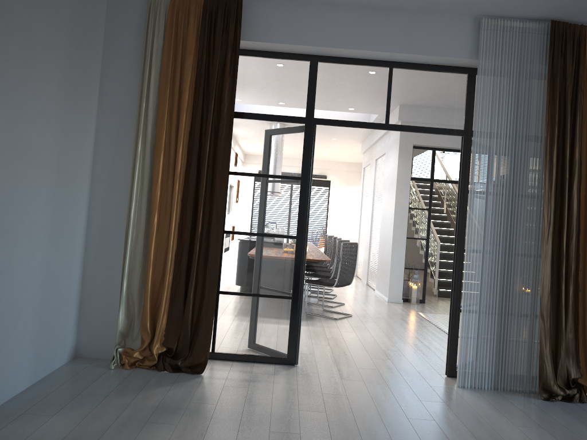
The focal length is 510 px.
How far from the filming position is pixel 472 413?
3.54 meters

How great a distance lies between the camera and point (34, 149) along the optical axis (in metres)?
3.22

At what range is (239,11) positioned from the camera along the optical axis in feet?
13.5

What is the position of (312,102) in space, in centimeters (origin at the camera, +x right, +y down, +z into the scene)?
(17, -91, 443)

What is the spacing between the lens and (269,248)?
173 inches

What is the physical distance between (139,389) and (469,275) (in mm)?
2674

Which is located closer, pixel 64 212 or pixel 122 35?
pixel 64 212

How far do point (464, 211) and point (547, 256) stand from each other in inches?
29.3

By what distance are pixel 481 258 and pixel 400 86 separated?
162cm

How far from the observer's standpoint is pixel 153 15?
420 centimetres

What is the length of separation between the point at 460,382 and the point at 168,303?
244cm

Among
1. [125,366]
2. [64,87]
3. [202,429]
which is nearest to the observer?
[202,429]

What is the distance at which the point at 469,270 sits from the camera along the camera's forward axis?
416 centimetres

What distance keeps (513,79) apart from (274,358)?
10.1ft

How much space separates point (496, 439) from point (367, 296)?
5.96m

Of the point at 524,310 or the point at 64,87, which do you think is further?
the point at 524,310

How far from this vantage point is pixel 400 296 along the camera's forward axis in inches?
338

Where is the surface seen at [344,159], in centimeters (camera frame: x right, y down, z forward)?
(163, -152, 1635)

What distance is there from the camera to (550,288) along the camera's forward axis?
401 cm

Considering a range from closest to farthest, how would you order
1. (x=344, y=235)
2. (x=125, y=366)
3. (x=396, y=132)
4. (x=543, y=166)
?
(x=125, y=366) < (x=543, y=166) < (x=396, y=132) < (x=344, y=235)

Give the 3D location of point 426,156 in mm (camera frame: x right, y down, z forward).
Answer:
(2309, -880, 8841)

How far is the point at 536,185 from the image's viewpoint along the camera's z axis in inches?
164
